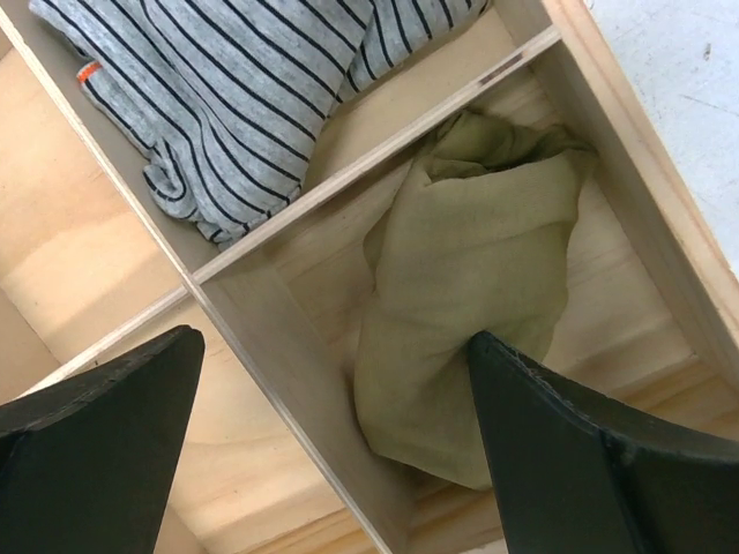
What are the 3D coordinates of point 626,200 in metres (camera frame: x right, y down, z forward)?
(0.067, -0.020, 0.134)

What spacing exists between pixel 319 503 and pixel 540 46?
18.3 centimetres

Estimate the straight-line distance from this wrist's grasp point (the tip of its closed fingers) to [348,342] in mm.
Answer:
34

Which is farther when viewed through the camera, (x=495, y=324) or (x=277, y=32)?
(x=495, y=324)

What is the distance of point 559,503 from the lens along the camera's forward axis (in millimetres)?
84

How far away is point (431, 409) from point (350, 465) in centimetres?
3.2

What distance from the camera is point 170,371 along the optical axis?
122 millimetres

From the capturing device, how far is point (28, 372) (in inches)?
7.65

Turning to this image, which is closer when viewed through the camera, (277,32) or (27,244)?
(277,32)

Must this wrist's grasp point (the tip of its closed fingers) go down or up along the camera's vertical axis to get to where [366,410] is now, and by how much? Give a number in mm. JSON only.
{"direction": "down", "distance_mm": 23}

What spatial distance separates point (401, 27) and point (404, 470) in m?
0.147

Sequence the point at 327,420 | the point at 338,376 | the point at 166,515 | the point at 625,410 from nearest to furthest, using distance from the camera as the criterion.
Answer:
the point at 625,410
the point at 327,420
the point at 338,376
the point at 166,515

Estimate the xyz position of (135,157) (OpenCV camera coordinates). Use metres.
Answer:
(-0.067, -0.034, 0.141)

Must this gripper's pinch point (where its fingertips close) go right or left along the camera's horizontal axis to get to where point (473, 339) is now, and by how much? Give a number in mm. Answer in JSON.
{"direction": "right", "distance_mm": 40}

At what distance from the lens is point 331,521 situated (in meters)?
0.201

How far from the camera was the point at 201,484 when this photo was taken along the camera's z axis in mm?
213

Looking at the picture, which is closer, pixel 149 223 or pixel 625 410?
pixel 625 410

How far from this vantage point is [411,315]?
0.139m

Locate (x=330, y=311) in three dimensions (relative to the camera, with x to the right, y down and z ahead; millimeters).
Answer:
(-14, 12, 180)

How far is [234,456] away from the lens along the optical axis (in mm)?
206

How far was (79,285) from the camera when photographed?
0.644 ft

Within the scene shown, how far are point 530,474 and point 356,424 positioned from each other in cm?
8.3

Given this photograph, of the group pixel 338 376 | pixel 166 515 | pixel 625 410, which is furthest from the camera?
pixel 166 515

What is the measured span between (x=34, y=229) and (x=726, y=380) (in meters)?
0.244

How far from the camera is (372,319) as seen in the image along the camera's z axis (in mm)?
148

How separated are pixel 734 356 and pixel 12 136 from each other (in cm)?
24.3

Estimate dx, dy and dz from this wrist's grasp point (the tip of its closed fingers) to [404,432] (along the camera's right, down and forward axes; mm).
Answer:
(22, 29, 4)
